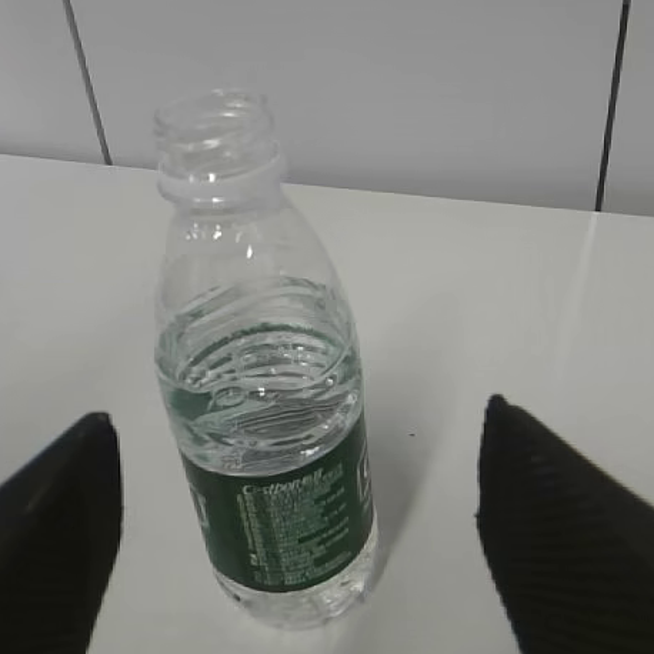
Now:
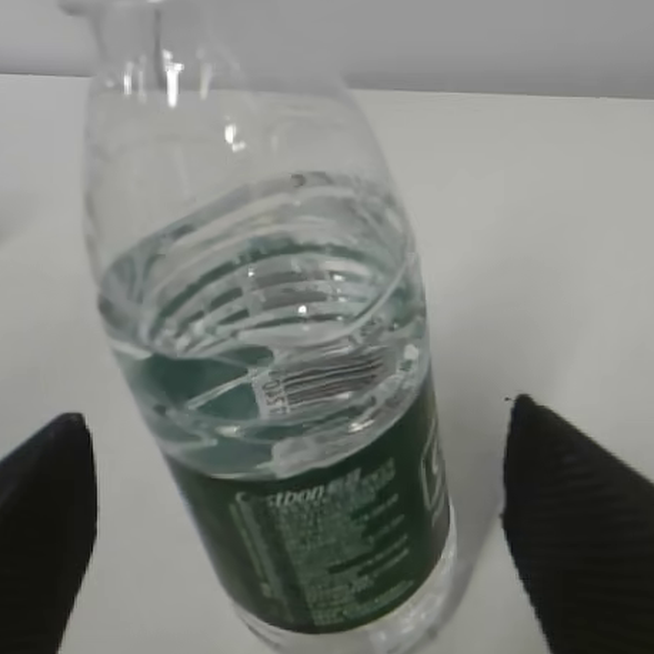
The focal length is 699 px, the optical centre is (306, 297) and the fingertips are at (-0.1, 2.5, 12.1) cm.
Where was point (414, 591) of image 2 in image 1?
[351, 560]
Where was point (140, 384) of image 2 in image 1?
[174, 407]
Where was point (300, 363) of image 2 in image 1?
[281, 401]
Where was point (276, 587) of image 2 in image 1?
[261, 556]
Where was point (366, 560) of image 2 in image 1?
[322, 534]
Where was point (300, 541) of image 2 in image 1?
[282, 519]
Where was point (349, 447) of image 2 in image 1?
[313, 456]
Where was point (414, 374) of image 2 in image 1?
[352, 413]
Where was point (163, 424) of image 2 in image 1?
[187, 438]
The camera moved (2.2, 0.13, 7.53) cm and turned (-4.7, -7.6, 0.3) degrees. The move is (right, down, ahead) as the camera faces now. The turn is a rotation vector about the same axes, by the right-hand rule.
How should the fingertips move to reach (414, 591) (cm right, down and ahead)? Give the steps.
In image 1: (351, 560)
Lens distortion: small
Corrected for the turn = (351, 560) rotated by (4.7, 7.6, -0.3) degrees = (444, 500)
Shift in y = 500 - 591 = -91 px
Pixels from centre = 500 - 297 = 203 px
Depth = (focal length * move down - pixels from centre * move ahead) / shift = (699 * 0.13 - 203 * 7.53) / (-91) = (90.87 - 1528.59) / (-91) = -1437.72 / (-91) = 15.8 cm
Right of the camera = (x - centre x) * depth / focal length = (414 - 306) * 15.8 / 699 = 2.4 cm
Down from the camera = (y - centre y) * depth / focal length = (591 - 297) * 15.8 / 699 = 6.6 cm
From the fingertips = (right, down, depth) - fingertips = (2.4, 6.6, 15.8) - (-0.1, 2.5, 12.1) = (2.5, 4.1, 3.7) cm
Between the fingers? no
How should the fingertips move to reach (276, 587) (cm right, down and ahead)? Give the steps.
In image 1: (261, 556)
Lens distortion: small
Corrected for the turn = (261, 556) rotated by (4.7, 7.6, -0.3) degrees = (355, 493)
Shift in y = 493 - 587 = -94 px
Pixels from centre = 493 - 297 = 196 px
Depth = (focal length * move down - pixels from centre * move ahead) / shift = (699 * 0.13 - 196 * 7.53) / (-94) = (90.87 - 1475.88) / (-94) = -1385.01 / (-94) = 14.7 cm
Right of the camera = (x - centre x) * depth / focal length = (276 - 306) * 14.7 / 699 = -0.6 cm
Down from the camera = (y - centre y) * depth / focal length = (587 - 297) * 14.7 / 699 = 6.1 cm
From the fingertips = (right, down, depth) - fingertips = (-0.6, 6.1, 14.7) - (-0.1, 2.5, 12.1) = (-0.5, 3.6, 2.6) cm
Between the fingers? no
